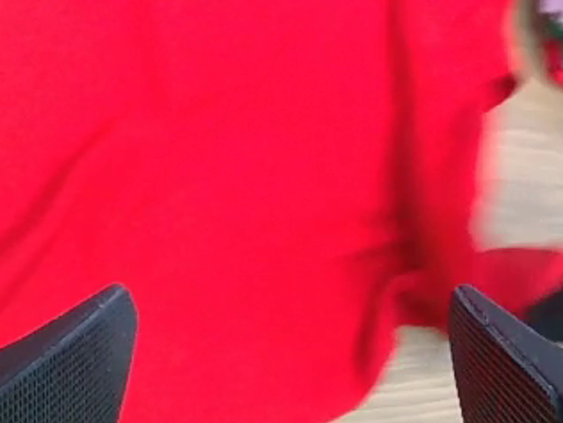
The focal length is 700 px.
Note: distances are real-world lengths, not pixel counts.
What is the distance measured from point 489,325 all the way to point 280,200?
0.320m

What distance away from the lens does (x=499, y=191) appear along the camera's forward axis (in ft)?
1.930

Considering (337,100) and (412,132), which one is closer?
(337,100)

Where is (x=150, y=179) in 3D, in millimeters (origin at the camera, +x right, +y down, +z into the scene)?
(-71, -17, 384)

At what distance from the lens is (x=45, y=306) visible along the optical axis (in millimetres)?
339

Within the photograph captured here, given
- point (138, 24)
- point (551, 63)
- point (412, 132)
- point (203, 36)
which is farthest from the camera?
point (551, 63)

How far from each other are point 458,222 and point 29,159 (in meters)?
0.295

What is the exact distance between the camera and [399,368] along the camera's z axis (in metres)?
0.481

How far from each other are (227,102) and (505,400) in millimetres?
338

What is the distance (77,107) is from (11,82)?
0.111 ft

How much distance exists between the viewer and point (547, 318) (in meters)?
0.387

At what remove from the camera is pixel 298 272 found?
434 mm

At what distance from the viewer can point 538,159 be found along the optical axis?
63.5cm

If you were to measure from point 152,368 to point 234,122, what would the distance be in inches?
6.00

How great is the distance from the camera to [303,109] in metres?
0.460

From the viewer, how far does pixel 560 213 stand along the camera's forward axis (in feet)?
2.107

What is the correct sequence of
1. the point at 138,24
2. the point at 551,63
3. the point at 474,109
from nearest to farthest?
the point at 138,24
the point at 474,109
the point at 551,63

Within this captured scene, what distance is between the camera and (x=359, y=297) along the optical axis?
46.2cm

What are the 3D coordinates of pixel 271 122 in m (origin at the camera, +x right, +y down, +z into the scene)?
(-0.006, -0.056, 0.442)

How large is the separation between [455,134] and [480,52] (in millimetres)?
93

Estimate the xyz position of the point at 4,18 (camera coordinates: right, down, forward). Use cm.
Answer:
(-13.7, -9.5, 35.1)

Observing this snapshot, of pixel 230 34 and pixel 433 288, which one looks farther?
pixel 433 288

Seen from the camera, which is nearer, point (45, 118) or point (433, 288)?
point (45, 118)
